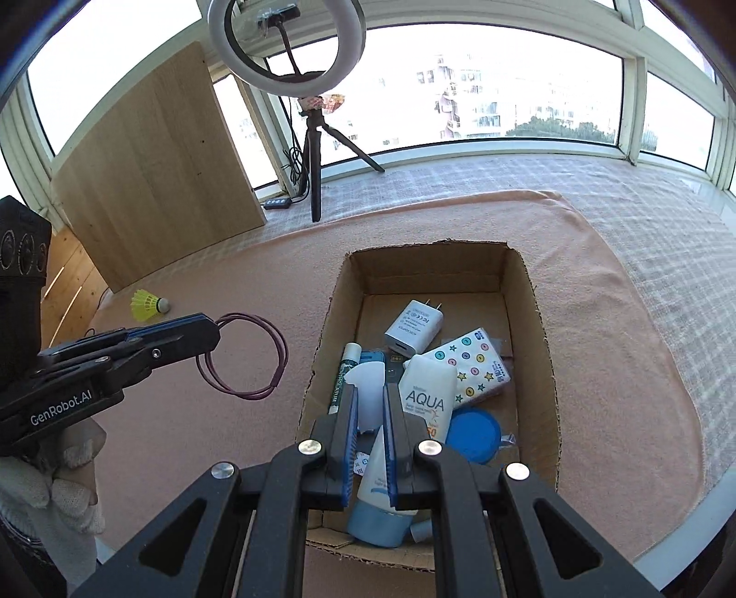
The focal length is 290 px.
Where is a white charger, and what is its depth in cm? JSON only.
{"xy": [412, 330], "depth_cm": 24.6}
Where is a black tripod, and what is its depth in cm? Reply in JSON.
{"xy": [315, 119], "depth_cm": 37.8}
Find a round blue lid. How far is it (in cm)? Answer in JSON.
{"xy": [474, 434], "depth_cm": 19.1}
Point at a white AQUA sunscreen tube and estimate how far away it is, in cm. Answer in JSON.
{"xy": [428, 382], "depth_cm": 19.5}
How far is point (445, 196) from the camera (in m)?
0.424
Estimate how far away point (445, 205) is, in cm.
40.3
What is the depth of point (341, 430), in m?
0.087
